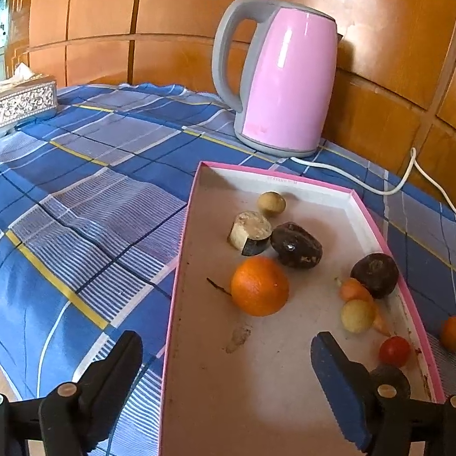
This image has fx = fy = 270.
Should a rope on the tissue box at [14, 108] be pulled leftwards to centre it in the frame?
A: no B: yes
A
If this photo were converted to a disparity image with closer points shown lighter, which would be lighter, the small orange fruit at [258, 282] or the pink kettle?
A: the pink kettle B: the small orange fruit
B
